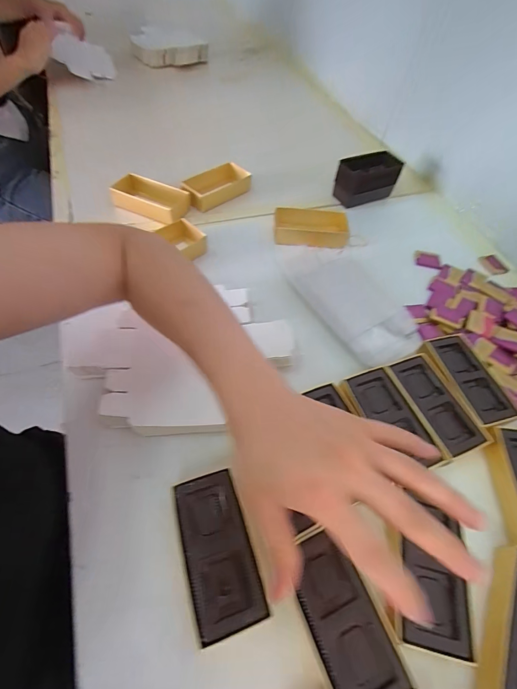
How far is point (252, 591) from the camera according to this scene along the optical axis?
0.835 feet

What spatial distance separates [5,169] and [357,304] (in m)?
0.945

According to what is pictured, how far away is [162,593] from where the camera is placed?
0.270 meters

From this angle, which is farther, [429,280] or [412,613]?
[429,280]

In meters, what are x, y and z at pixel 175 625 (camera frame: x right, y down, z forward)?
(-0.064, 0.217, 0.259)

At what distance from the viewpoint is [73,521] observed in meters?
0.295

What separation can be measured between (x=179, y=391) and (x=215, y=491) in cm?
11.2

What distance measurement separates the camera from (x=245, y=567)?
0.866ft

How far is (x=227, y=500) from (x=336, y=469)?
13.6 centimetres

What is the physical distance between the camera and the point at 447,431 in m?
0.352

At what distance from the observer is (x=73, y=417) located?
0.380m

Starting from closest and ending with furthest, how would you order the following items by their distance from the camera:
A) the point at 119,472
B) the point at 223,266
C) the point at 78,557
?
the point at 78,557 → the point at 119,472 → the point at 223,266

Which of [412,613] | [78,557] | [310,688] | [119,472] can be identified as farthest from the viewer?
[119,472]

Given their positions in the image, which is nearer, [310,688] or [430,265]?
[310,688]

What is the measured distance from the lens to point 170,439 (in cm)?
34.4

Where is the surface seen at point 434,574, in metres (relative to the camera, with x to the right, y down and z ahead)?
(0.145, 0.190, 0.276)

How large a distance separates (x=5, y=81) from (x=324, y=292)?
2.706 feet

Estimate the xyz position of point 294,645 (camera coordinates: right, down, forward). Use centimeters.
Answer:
(2.7, 22.4, 24.9)

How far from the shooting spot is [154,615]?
0.263 m

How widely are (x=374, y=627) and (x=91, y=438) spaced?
297mm

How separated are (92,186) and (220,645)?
3.900 ft

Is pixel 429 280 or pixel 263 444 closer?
pixel 263 444

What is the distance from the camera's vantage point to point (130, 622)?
10.24 inches
